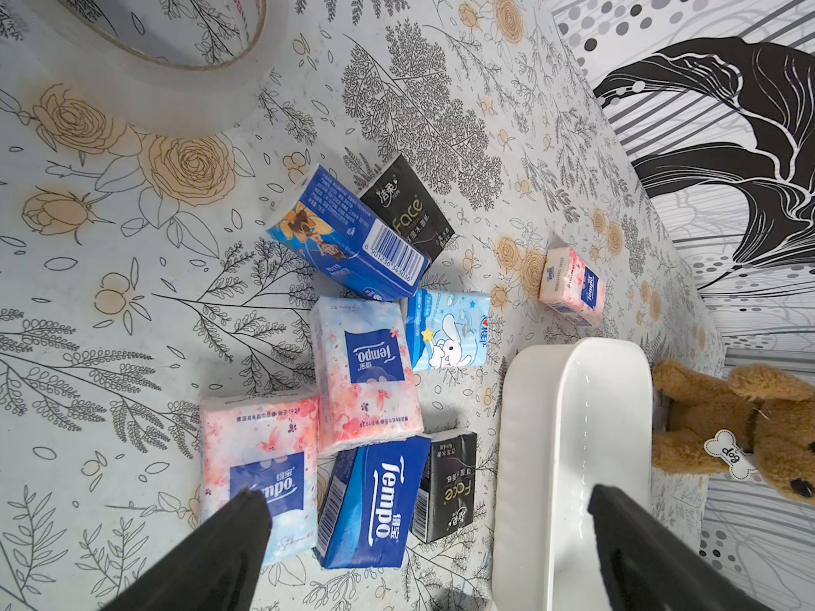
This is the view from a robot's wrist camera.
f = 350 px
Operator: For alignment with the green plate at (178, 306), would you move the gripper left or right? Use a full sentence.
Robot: I don't see any green plate in this image.
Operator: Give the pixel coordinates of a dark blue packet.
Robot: (377, 497)
